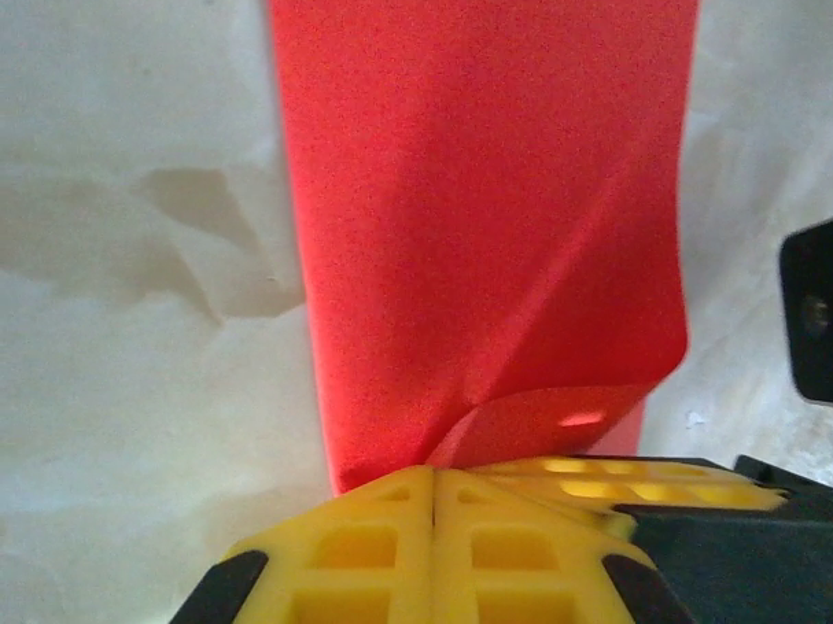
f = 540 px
pointing line of jaws within 2cm of the red sheet near (483,117)
Yes or no?
No.
how much further does the gripper need to advance to be level with the red sheet near (483,117)
Approx. 2.5cm.
